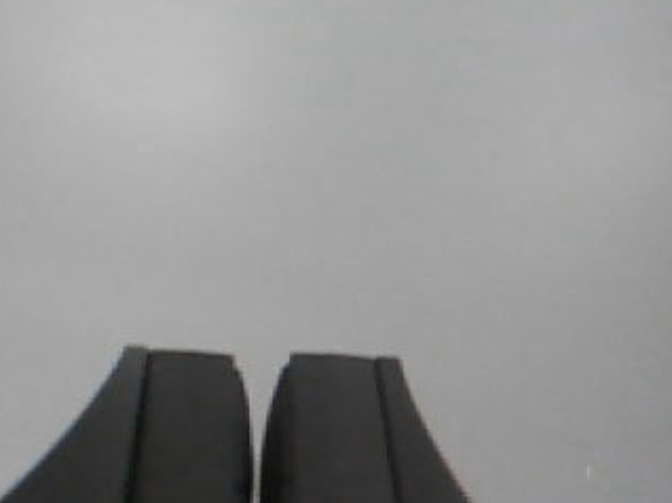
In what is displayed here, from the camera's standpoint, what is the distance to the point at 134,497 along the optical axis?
3.44 inches

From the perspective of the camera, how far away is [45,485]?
8.6 cm

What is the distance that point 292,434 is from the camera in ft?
0.316

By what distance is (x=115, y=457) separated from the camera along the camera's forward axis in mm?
91

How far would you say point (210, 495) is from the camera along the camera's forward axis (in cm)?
8.9

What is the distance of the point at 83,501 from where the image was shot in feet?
0.276

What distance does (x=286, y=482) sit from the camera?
91 millimetres

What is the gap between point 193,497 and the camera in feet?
0.289
